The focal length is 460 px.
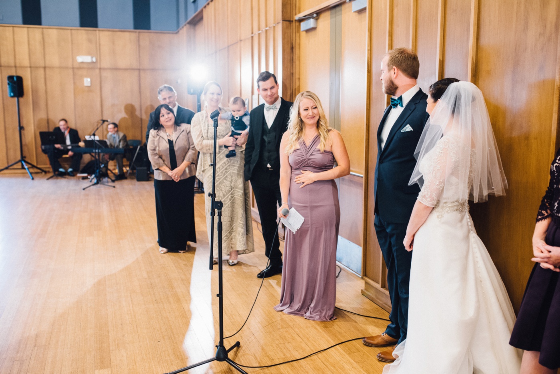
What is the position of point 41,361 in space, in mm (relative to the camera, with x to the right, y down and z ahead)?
(-1439, 1049, 2795)

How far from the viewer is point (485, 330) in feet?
7.57

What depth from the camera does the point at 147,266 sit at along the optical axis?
4.60m

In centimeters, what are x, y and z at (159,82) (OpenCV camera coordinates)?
(-318, -276, 1229)

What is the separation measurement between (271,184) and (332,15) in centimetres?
185

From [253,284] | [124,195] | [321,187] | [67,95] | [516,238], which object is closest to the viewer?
[516,238]

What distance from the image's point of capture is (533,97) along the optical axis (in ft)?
7.36

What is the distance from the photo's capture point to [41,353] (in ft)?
9.48

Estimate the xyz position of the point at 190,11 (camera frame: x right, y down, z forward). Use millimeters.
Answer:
(-2070, -4070, 10750)

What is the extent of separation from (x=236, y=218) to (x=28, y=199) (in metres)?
5.25

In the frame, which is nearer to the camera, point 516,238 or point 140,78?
point 516,238

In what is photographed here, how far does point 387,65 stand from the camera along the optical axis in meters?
2.75

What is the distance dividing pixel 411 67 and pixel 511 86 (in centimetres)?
58

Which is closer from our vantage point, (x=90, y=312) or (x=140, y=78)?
(x=90, y=312)

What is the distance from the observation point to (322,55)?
4.89 metres

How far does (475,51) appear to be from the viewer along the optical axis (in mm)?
2564

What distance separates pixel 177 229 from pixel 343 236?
70.2 inches

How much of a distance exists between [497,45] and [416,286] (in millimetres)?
1336

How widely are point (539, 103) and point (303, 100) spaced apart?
1578mm

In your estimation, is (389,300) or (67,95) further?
(67,95)

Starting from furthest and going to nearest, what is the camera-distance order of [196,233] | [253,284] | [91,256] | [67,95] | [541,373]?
[67,95] > [196,233] > [91,256] > [253,284] > [541,373]

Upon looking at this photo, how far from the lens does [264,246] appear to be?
5398 millimetres

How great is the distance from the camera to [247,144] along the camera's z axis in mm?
4258
